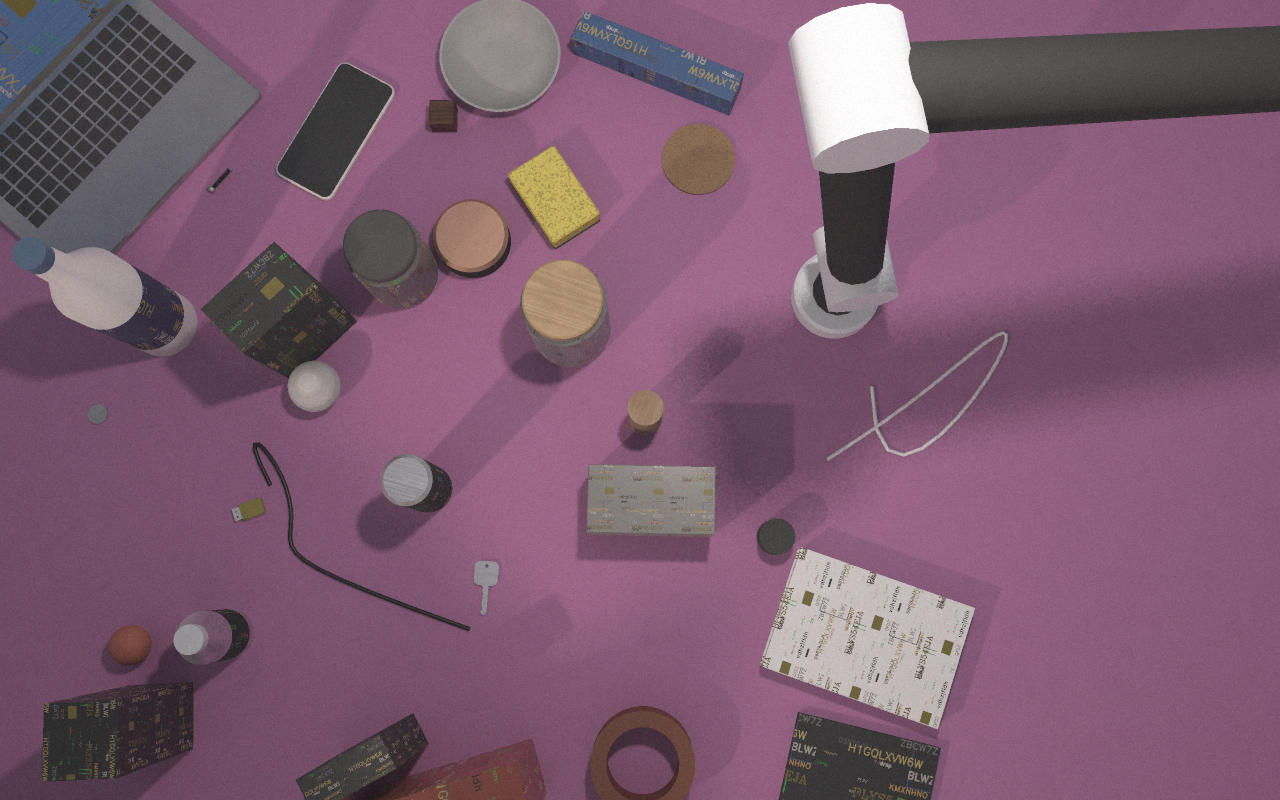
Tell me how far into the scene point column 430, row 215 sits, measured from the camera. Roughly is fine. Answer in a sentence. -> The camera is 1.4 meters from point column 430, row 215.
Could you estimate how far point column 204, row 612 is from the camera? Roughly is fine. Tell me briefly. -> 1.2 meters or so.
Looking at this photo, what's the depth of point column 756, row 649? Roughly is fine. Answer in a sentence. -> The depth is 1.3 meters.
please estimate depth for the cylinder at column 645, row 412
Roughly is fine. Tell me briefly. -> Looks like 1.3 meters.
